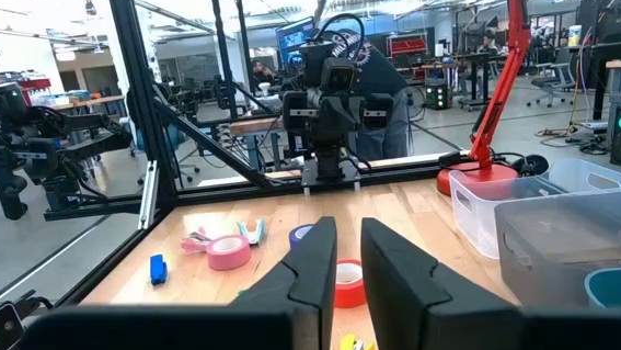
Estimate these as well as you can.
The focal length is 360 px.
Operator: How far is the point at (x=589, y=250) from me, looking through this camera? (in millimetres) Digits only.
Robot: 413
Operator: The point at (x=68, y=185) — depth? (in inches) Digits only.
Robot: 31.6
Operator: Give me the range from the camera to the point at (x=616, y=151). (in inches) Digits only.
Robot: 120.7
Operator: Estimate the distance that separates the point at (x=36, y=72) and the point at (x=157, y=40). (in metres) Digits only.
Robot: 1.595
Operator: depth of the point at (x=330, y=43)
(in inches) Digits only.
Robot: 24.4
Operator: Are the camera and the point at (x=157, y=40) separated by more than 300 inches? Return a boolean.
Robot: false
